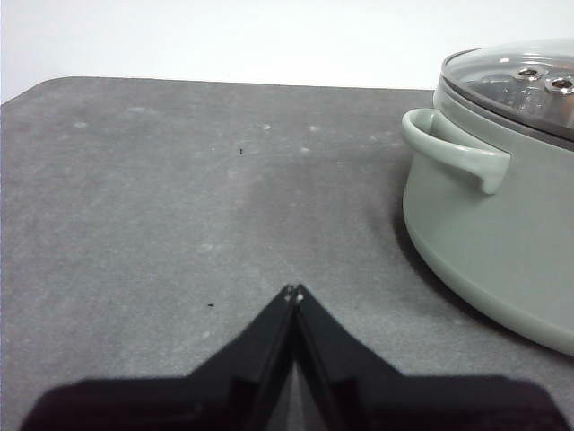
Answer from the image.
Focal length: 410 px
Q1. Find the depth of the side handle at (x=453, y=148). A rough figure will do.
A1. 22 cm, roughly.

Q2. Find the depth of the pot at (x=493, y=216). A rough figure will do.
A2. 24 cm, roughly.

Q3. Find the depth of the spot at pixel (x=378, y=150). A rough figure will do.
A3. 51 cm, roughly.

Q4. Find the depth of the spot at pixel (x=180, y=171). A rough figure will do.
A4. 43 cm, roughly.

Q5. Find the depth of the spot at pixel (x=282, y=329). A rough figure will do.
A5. 10 cm, roughly.

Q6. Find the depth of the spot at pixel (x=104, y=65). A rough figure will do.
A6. 69 cm, roughly.

